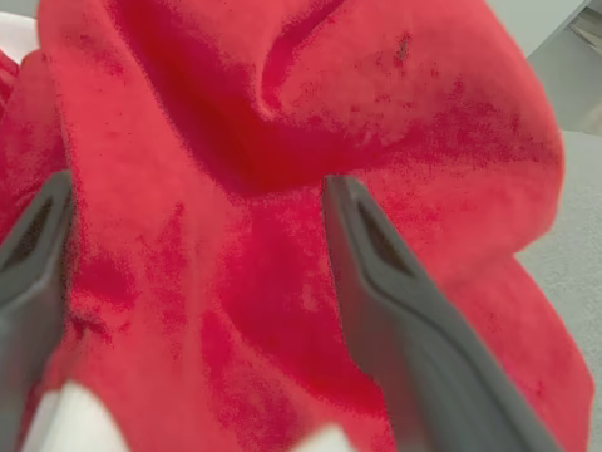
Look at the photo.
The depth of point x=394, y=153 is 14 centimetres.
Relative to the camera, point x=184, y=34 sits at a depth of 12 centimetres.
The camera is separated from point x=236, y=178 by 14 centimetres.
